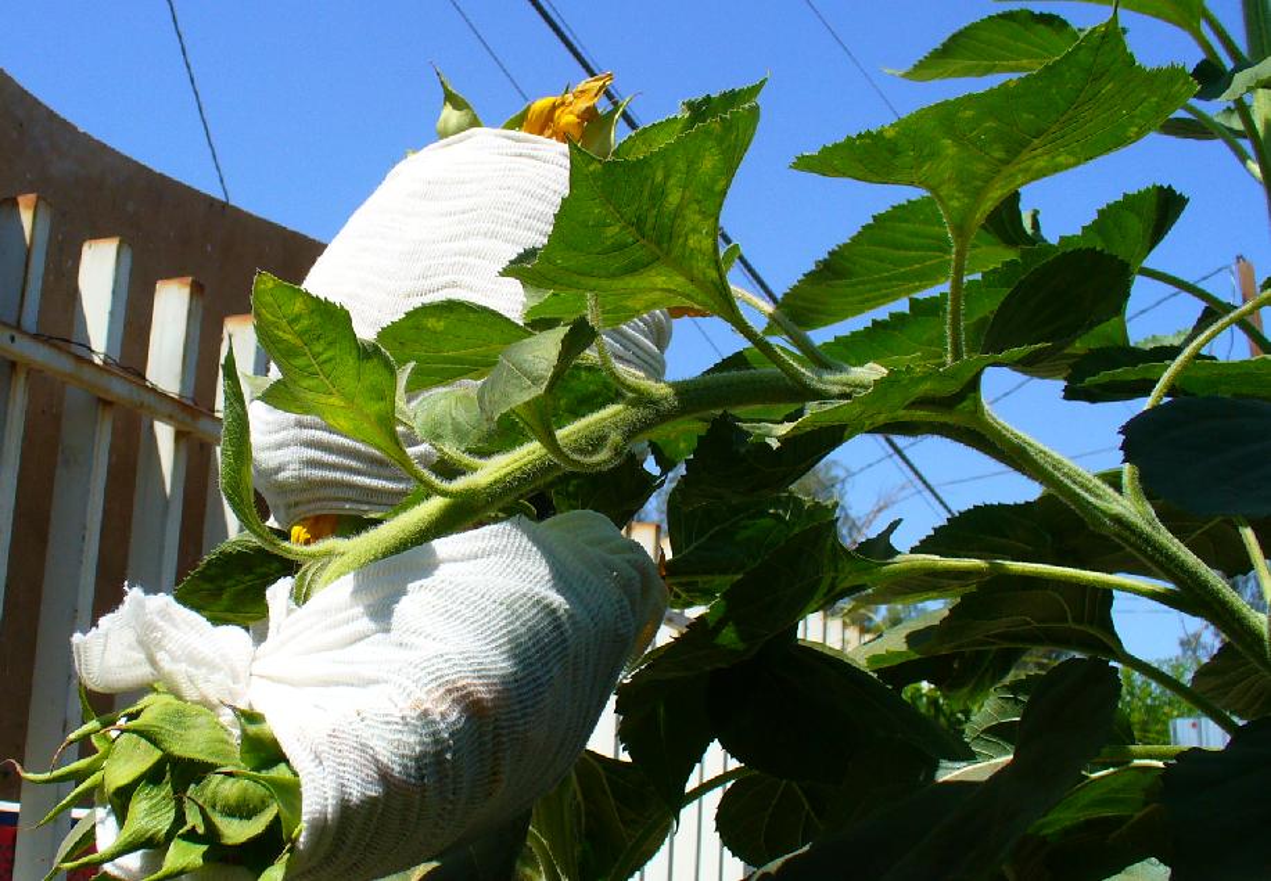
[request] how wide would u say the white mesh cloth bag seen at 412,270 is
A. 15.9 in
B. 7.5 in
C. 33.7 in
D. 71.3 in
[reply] B
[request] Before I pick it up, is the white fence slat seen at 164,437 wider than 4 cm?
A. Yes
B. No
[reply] A
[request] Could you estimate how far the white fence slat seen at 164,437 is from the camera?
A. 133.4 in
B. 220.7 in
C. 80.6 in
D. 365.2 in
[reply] A
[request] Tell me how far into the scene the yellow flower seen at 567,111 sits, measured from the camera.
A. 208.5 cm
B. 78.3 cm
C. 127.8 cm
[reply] C
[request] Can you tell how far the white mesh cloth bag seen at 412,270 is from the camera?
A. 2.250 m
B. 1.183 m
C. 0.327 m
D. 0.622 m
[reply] B
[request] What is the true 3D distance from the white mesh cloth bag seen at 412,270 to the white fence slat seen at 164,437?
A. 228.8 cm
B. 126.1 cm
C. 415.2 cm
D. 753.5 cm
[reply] A
